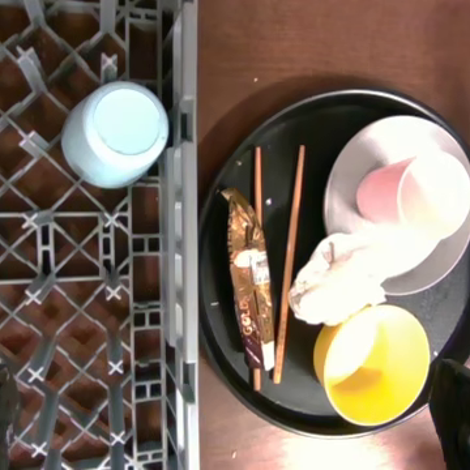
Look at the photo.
(1) Using the camera's axis convention (x right, y down, z forward), give the vector in cm that goes from the gripper's fingertips to the pink cup.
Solution: [16.2, -6.9, 27.0]
